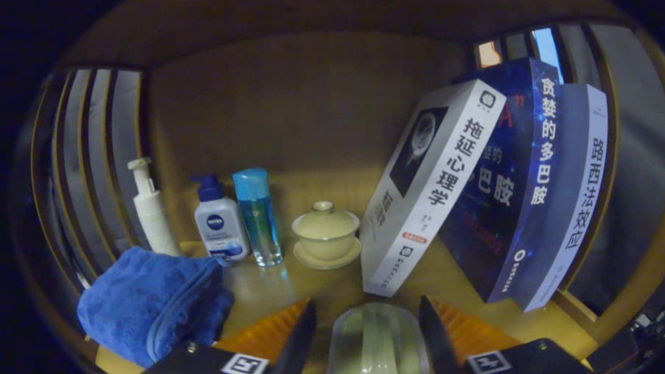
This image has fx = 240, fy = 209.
<question>How far off is the pump bottle at pixel [219, 227] from whoever took this picture?</question>
<answer>Its depth is about 28.8 centimeters.</answer>
<question>Where along the depth axis is pixel [329, 82], counting from the camera?</question>
<answer>Somewhere near 30.9 centimeters.</answer>
<question>Which sits in front relative to the camera, pixel [446, 361] or pixel [229, 136]?</question>
<answer>Should be pixel [446, 361].</answer>
<question>How far is pixel [220, 220] from me, looking through this camera?</question>
<answer>It's 28.6 centimeters away.</answer>
<question>How far off is pixel [432, 229] from whoever took this picture?</question>
<answer>Its depth is about 18.8 centimeters.</answer>
<question>Depth to pixel [359, 296], please.</question>
<answer>Roughly 22.6 centimeters.</answer>
